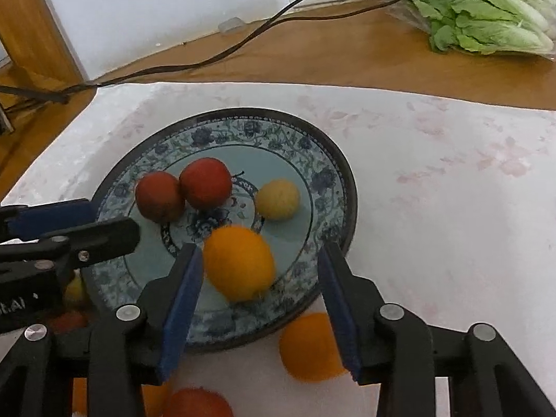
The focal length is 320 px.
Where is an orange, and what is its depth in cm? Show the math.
Position in the image: (240, 269)
Endpoints: (228, 226), (249, 300)
Size in the image = sqrt((249 - 228)^2 + (300 - 226)^2) = 77 px
Real size ≈ 3.6 cm
Distance = focal length * real size / size in the image = 320 * 3.6 / 77 = 15.0 cm
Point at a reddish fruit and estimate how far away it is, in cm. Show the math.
Position in the image: (205, 179)
Endpoints: (182, 193), (230, 174)
Size in the image = sqrt((230 - 182)^2 + (193 - 174)^2) = 52 px
Real size ≈ 3.0 cm
Distance = focal length * real size / size in the image = 320 * 3.0 / 52 = 18.5 cm
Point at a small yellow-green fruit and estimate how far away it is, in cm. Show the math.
Position in the image: (277, 198)
Endpoints: (255, 199), (299, 199)
Size in the image = 299 - 255 = 44 px
Real size ≈ 2.4 cm
Distance = focal length * real size / size in the image = 320 * 2.4 / 44 = 17.5 cm
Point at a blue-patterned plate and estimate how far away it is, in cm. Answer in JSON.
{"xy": [263, 146], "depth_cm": 22.6}
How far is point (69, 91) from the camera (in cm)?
41.2
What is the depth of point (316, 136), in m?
0.206
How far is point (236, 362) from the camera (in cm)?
13.6
